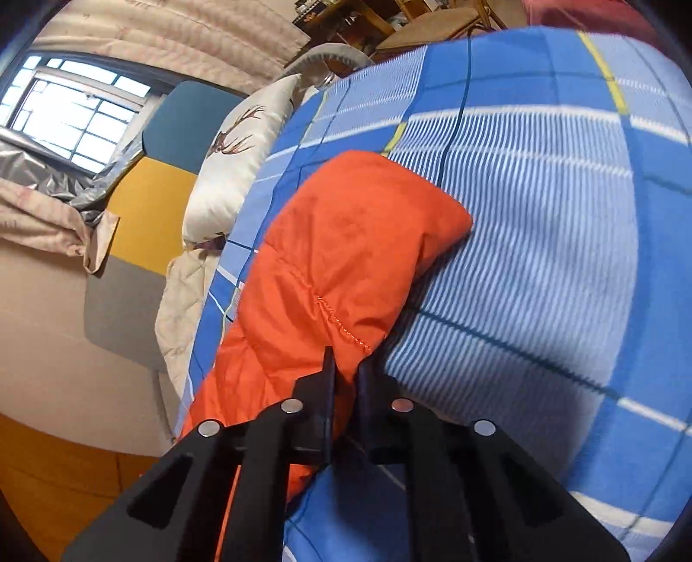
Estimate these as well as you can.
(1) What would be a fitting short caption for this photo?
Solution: Gripper reaching for clothing on a bed
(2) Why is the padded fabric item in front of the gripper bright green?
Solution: It isn't green; it's orange.
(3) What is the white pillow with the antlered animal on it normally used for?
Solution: Resting your head or back
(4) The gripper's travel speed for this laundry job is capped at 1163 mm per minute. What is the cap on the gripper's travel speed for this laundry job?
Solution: The travel speed is capped at 1163 mm per minute.
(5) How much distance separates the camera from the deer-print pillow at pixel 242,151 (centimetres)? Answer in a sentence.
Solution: The scene depth at the deer-print pillow at pixel 242,151 is 54 centimetres.
